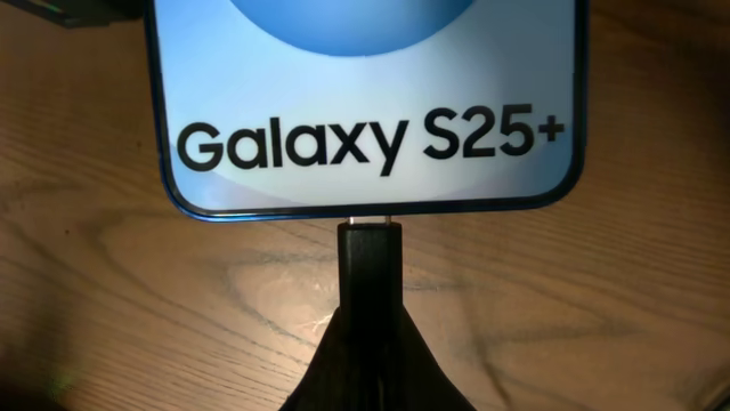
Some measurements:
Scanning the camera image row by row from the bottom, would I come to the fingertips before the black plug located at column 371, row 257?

yes

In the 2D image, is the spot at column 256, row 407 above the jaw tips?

no

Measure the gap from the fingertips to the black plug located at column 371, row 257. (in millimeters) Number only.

35

